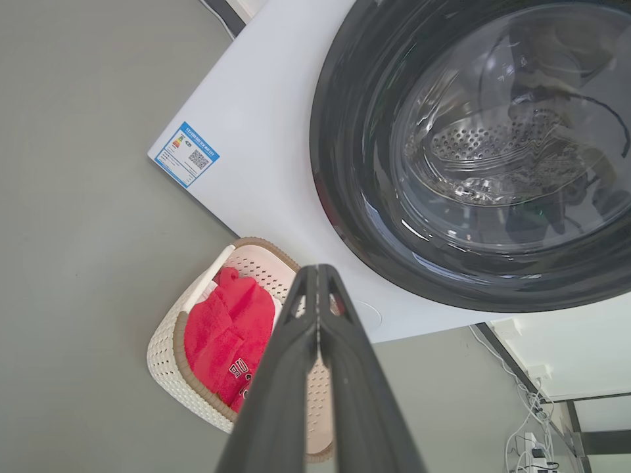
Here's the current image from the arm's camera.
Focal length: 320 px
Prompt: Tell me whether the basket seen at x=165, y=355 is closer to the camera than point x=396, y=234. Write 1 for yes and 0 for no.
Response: 1

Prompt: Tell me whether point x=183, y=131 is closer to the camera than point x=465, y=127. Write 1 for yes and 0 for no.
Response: 0

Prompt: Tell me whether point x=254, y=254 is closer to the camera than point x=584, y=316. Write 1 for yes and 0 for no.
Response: 1

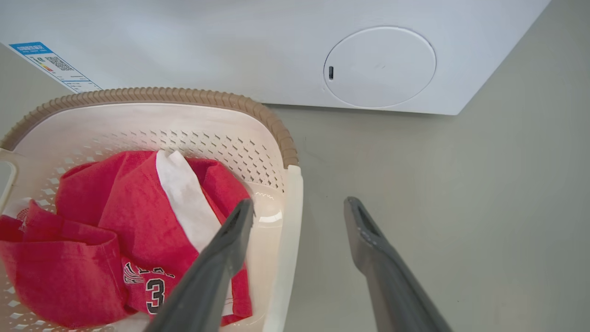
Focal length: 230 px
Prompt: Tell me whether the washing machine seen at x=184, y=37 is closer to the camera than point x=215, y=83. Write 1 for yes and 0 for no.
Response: 1

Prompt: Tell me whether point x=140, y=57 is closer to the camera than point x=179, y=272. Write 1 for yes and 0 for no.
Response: 0

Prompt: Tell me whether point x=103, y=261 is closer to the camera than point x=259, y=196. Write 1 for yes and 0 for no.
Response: 1

